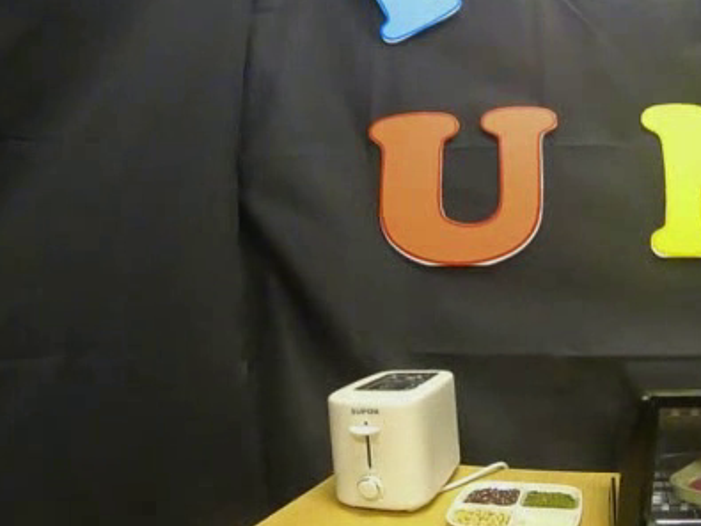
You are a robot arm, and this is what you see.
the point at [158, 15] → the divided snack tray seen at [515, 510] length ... 992 mm.
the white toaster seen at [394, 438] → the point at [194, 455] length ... 420 mm.
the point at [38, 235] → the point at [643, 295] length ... 880 mm.
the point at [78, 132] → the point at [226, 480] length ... 670 mm.
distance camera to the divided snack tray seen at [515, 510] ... 538 mm.
